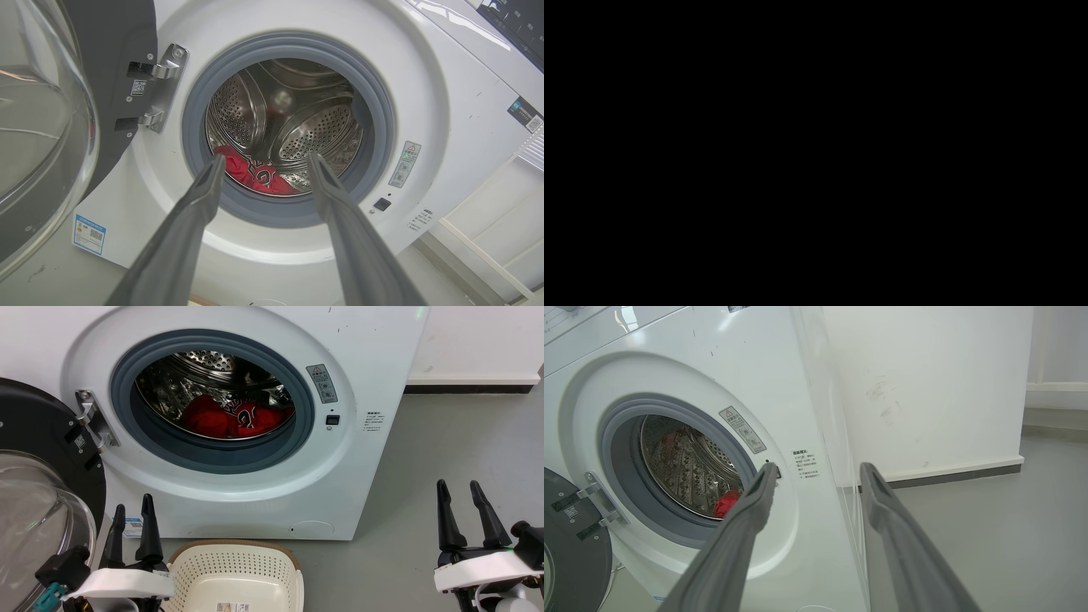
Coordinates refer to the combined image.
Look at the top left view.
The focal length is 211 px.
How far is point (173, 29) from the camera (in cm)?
27.5
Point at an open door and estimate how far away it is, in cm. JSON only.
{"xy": [37, 127], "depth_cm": 18.9}
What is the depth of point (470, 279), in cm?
133.0
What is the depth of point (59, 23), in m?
0.151
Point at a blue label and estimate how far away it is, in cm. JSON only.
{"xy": [90, 233], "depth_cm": 44.3}
